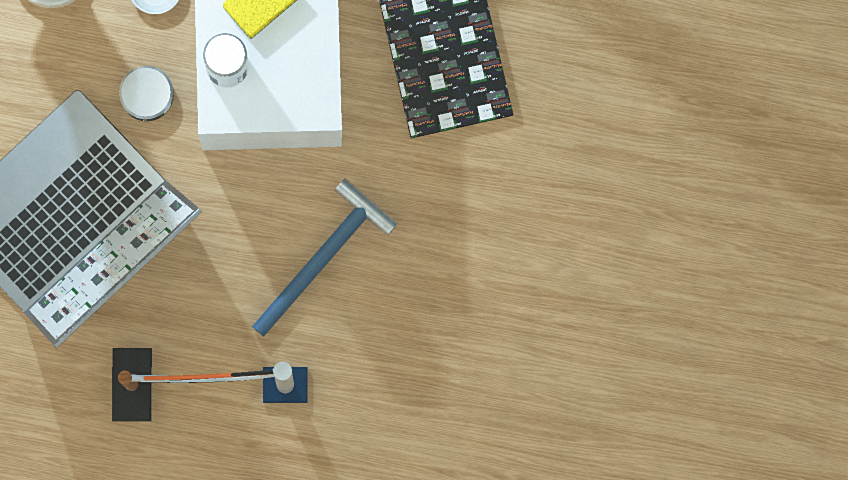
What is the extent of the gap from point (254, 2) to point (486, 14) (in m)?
0.42

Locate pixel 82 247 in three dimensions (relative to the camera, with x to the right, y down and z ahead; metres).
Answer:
(-0.537, 0.012, 5.478)

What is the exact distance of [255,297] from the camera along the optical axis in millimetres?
5491

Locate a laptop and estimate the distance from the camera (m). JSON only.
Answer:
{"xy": [79, 217], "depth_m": 5.482}

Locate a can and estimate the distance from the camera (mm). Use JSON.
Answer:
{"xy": [226, 60], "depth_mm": 5199}

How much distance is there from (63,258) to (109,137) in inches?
8.06

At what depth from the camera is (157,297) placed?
5.49m

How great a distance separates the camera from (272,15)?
17.392 ft

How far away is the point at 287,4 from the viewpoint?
5.30 meters

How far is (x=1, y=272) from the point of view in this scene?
547.1 centimetres

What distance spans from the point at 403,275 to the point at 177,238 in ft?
1.19

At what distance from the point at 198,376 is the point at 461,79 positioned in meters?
0.67

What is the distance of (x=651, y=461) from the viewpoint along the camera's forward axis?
17.990ft

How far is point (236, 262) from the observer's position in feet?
18.03

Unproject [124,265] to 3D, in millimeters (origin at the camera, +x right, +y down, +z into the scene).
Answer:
(-460, 39, 5345)

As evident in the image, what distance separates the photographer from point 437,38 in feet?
18.12
